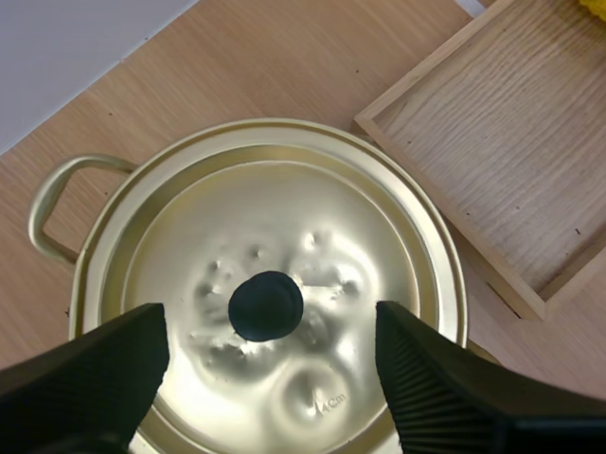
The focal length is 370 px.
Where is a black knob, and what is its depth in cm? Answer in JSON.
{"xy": [265, 305], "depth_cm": 13.2}
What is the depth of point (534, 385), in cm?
6.2
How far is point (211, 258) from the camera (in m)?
0.16
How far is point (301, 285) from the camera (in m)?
0.16
